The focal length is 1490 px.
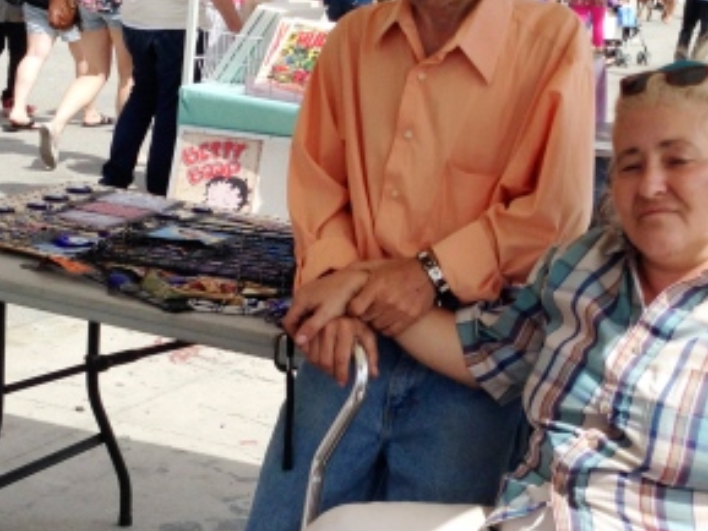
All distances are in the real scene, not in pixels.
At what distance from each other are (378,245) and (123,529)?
1781 millimetres

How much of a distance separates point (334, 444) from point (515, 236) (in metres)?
0.46

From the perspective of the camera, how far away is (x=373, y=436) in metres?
2.55

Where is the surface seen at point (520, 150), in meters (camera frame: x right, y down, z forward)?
(0.28, -0.19, 2.47)

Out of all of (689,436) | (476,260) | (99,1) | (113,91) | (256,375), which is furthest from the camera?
(113,91)

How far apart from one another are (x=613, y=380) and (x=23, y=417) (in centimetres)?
306

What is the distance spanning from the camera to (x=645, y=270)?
2256 millimetres

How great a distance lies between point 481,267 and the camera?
2.44 metres

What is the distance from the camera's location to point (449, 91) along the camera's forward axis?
8.16 feet

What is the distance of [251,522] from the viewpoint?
8.80ft

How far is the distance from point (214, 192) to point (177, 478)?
246cm

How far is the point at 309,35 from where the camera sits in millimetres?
6759

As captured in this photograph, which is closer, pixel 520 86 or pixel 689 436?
pixel 689 436

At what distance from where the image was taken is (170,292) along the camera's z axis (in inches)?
107

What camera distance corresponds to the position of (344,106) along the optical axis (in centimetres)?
264

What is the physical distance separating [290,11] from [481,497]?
504 cm

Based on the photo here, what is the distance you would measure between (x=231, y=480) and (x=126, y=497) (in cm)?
48

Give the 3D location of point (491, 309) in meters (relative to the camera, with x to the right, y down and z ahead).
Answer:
(0.23, 0.07, 2.44)

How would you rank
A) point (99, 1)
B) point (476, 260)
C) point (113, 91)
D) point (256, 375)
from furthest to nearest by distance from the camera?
point (113, 91), point (99, 1), point (256, 375), point (476, 260)

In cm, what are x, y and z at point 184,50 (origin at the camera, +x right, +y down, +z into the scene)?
(-79, -100, 698)

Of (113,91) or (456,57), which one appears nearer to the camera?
(456,57)

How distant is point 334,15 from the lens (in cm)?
938
